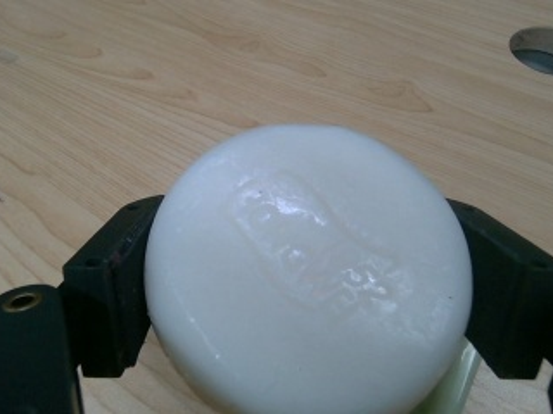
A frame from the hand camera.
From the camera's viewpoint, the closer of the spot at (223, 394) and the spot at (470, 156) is the spot at (223, 394).
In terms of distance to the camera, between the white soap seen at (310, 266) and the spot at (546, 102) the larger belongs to the spot at (546, 102).
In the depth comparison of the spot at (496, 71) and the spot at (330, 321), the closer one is the spot at (330, 321).
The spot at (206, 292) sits 6.8 centimeters from the camera.
